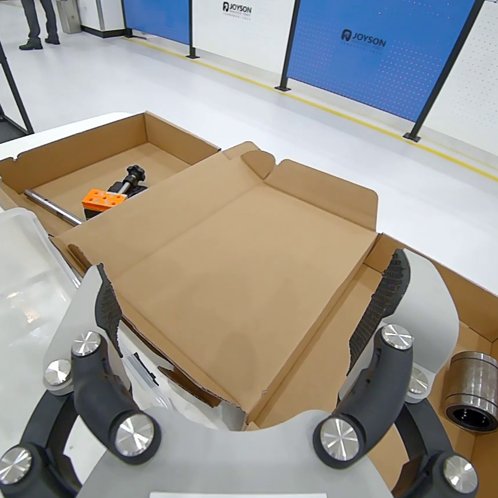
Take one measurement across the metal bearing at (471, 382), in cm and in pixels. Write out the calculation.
True size ≈ 8.3 cm
Edges: (471, 431), (472, 351)
Size in the image = √((472 - 471)² + (431 - 351)²) = 80 px
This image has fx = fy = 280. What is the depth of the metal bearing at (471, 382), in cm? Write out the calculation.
Distance = focal length · true size / size in the image = 280 · 8.3 / 80 = 29.1 cm
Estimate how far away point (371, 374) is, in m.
0.07
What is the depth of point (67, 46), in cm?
337.3
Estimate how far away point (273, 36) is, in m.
2.65
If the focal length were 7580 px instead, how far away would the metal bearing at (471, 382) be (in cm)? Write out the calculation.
Distance = focal length · true size / size in the image = 7580 · 8.3 / 80 = 786.4 cm
